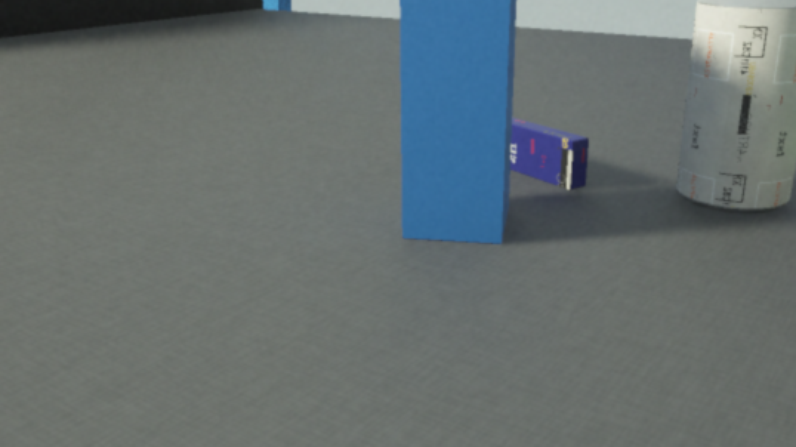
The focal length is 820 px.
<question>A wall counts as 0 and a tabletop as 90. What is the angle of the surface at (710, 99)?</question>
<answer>0 degrees.</answer>
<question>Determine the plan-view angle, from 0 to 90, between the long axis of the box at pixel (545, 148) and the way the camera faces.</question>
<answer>34 degrees.</answer>
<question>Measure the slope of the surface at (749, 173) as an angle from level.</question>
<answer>90 degrees.</answer>
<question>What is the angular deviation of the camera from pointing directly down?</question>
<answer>70 degrees.</answer>
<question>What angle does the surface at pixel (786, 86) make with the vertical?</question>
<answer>0 degrees.</answer>
